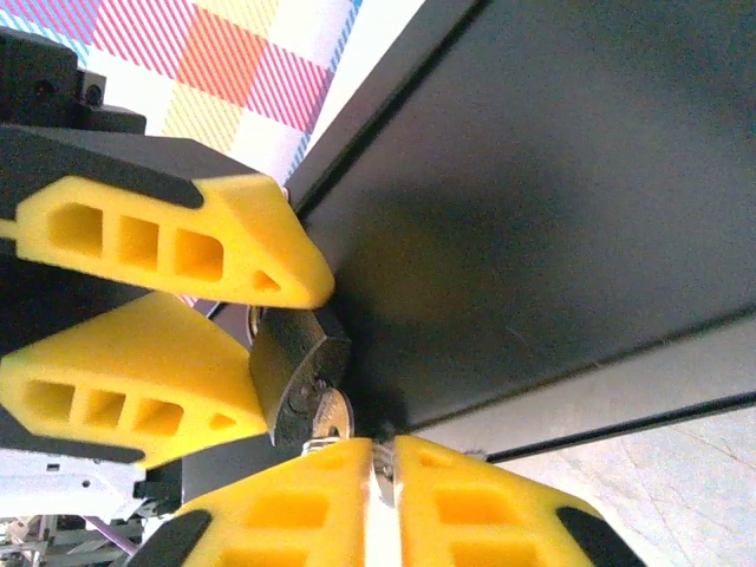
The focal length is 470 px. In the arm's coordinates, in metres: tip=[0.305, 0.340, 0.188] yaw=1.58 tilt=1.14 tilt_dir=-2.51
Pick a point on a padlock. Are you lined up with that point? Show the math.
Padlock: pixel (295, 364)
Spot straight below the gripper: (710, 459)
Gap right in the picture ≈ -0.012 m
Gap up in the picture ≈ 0.019 m
Picture right, in the arm's axes = (cos(yaw), sin(yaw)) = (cos(1.58), sin(1.58)) = (-0.009, 1.000)
Picture up, in the arm's axes = (-sin(yaw), cos(yaw)) = (-1.000, -0.009)
Move = gap right × picture right + gap up × picture up = -0.012 × (-0.009, 1.000) + 0.019 × (-1.000, -0.009) = (-0.019, -0.012) m
Target = tip + move = (0.305, 0.340) + (-0.019, -0.012) = (0.286, 0.328) m
Length of the move = √((-0.019)² + (-0.012)²) = 0.022 m
Lined up (within 0.02 m)? 0.022 ≥ 0.02, so no
